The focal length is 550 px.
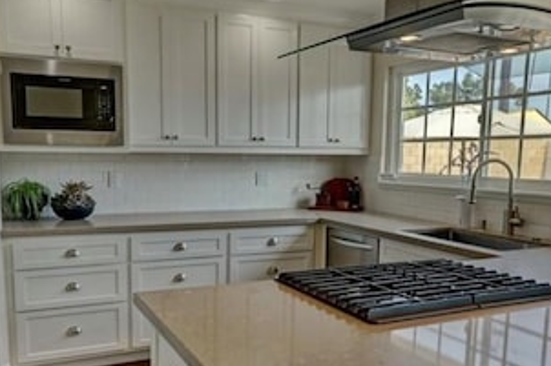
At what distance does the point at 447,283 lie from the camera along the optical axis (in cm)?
162

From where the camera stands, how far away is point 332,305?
150cm

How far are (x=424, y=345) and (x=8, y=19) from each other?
2.88m

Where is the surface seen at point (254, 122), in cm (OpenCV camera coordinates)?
(-15, -41, 389)

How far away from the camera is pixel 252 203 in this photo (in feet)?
13.8

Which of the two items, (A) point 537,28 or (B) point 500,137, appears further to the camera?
(B) point 500,137

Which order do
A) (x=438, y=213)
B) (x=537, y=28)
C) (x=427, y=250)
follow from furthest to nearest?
(x=438, y=213), (x=427, y=250), (x=537, y=28)

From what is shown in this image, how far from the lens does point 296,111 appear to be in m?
4.04

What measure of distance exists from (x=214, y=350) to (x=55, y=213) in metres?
2.59

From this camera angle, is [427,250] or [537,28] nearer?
[537,28]

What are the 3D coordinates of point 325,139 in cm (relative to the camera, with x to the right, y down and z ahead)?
(37, -31, 414)

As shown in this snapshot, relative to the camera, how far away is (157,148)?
11.7 feet

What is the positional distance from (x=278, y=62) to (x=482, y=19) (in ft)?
8.77

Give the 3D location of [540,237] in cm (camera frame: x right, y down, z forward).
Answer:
(139, 30, 291)

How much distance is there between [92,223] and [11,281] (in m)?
0.55

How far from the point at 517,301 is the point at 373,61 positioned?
3023 millimetres

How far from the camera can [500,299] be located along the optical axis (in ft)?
4.98

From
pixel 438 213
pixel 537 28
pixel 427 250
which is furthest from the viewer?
pixel 438 213

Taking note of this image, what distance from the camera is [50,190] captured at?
349cm

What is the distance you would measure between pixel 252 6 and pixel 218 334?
9.75 feet

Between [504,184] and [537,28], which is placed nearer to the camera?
[537,28]

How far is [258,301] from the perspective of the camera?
1565 millimetres

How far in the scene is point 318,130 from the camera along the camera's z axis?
4.12m
